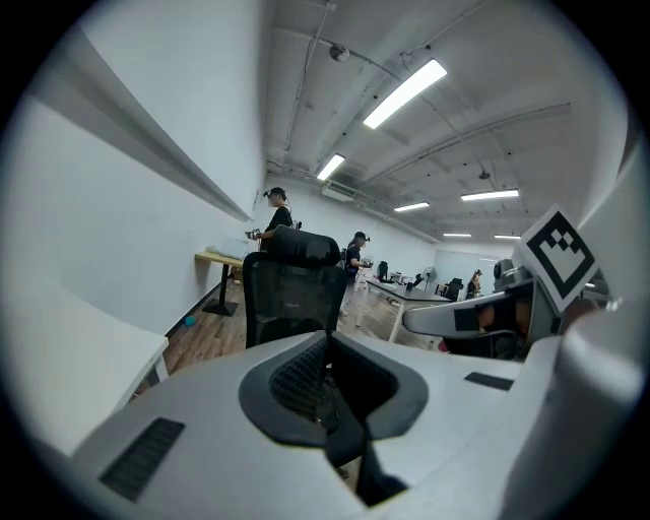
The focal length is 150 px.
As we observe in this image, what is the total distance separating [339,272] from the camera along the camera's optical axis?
2.560ft

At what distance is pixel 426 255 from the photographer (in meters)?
5.894

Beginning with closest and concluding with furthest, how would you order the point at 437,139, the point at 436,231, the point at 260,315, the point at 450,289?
the point at 260,315 → the point at 437,139 → the point at 450,289 → the point at 436,231

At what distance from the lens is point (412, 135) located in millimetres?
1983

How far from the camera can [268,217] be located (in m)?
3.950

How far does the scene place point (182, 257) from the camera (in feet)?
3.595

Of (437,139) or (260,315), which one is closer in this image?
(260,315)

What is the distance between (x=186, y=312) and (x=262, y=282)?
1.409 m

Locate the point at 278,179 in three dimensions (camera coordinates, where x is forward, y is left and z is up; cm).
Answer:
(394.9, 128.1, 224.8)

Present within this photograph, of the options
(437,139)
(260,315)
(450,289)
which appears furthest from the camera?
(450,289)

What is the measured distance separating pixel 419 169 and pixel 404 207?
3.620 ft

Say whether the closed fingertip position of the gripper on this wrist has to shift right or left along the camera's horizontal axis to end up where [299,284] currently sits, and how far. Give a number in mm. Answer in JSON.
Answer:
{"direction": "left", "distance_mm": 122}

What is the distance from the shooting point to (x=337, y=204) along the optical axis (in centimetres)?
461.8

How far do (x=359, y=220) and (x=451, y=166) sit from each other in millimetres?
3044

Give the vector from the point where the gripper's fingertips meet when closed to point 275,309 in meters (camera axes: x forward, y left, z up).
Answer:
(0.511, 0.215, -0.164)

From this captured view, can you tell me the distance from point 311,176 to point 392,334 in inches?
154.45

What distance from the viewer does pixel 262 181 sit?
3.499 meters

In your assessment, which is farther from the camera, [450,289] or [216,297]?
[450,289]

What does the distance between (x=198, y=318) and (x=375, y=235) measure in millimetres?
5177

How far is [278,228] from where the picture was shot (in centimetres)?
65.5

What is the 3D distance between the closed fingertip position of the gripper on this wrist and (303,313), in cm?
59.6

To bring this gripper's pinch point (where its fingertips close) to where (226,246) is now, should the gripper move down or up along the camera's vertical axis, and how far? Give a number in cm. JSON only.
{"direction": "up", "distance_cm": 20.0}

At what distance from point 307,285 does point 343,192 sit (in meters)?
3.917

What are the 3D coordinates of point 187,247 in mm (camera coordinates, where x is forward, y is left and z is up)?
(1156, 1285, 107)

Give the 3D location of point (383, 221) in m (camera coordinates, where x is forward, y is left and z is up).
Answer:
(5.210, -2.122, 1.322)

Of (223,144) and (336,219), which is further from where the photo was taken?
(336,219)

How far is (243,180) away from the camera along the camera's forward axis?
2000mm
